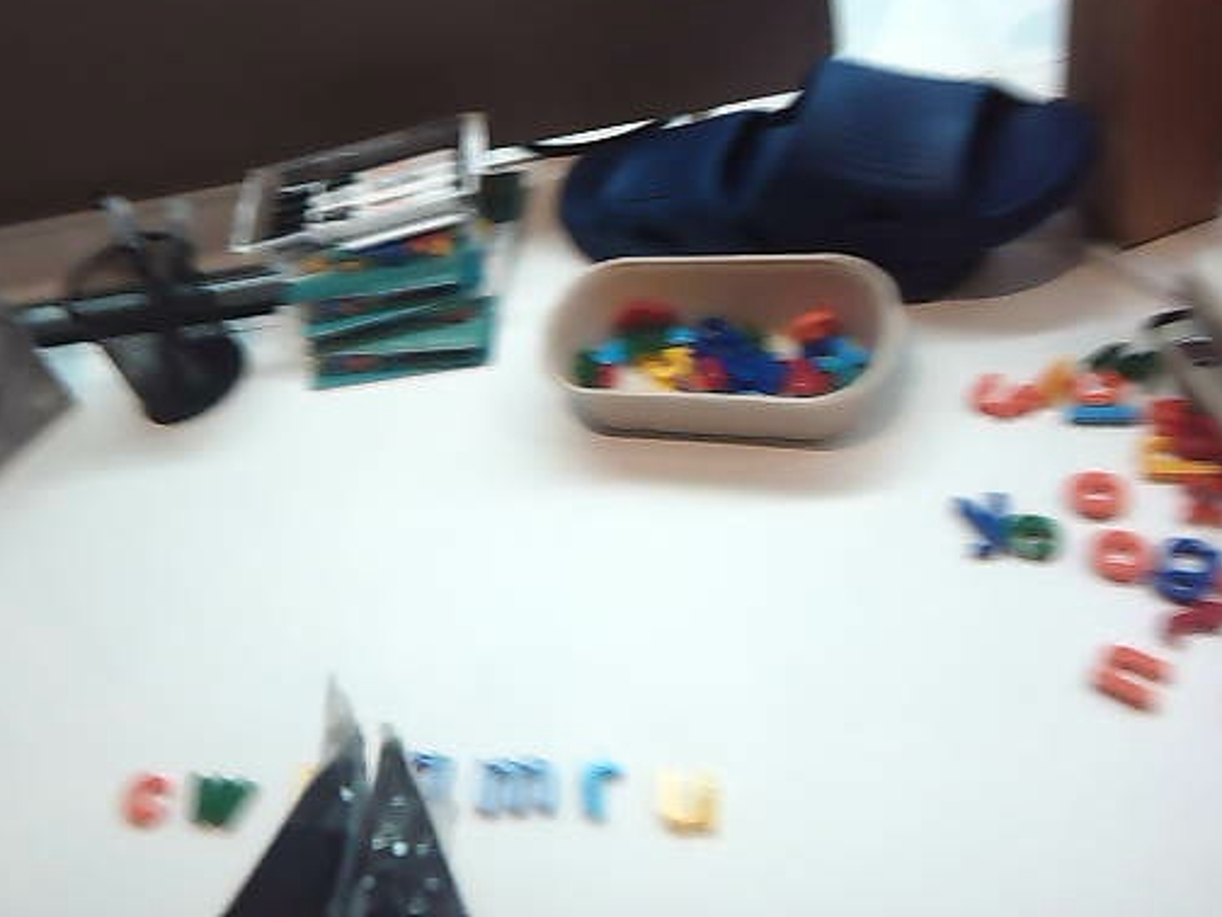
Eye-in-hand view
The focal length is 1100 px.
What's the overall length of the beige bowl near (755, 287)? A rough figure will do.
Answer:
189 mm
